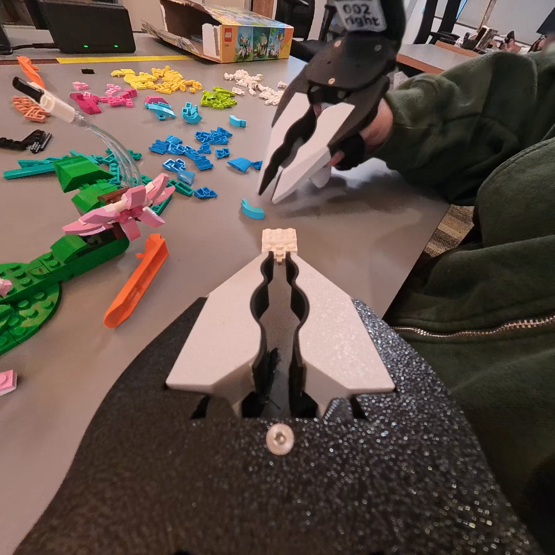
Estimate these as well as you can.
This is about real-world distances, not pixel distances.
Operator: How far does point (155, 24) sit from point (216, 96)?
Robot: 4.391 m.
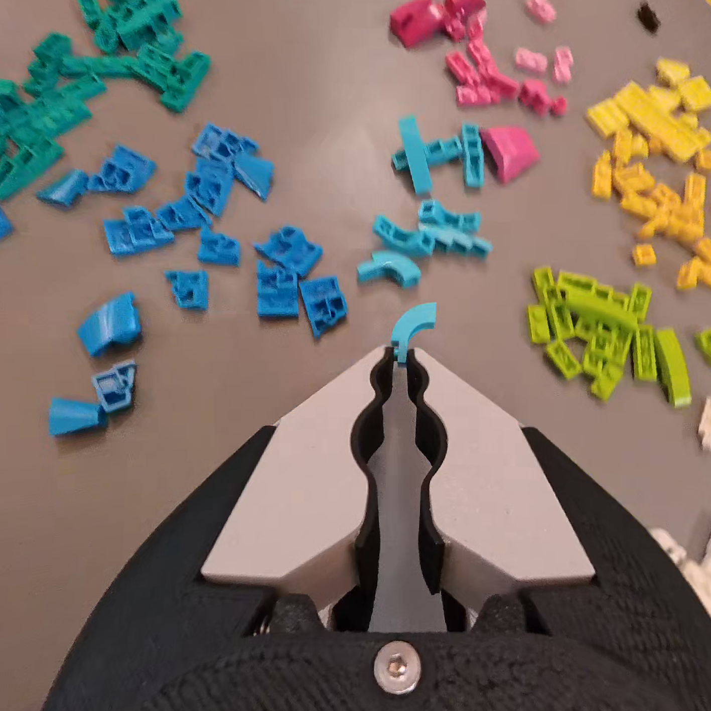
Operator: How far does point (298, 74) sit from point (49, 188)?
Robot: 0.121 m.
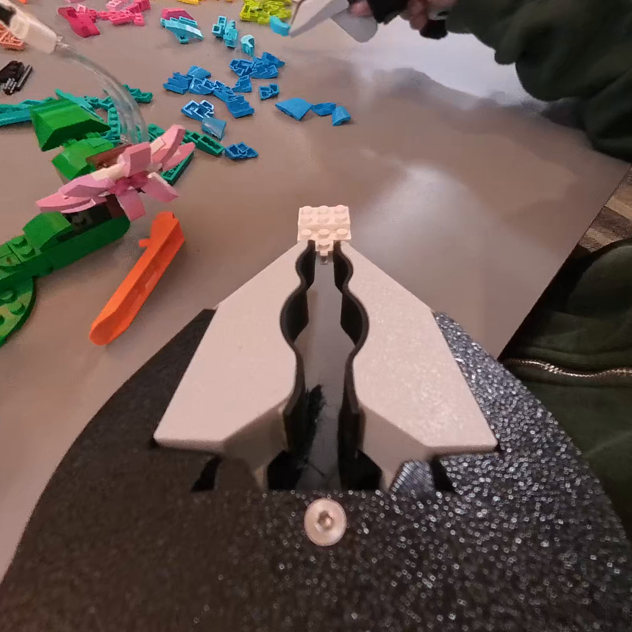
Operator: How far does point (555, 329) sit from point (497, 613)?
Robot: 0.204 m.
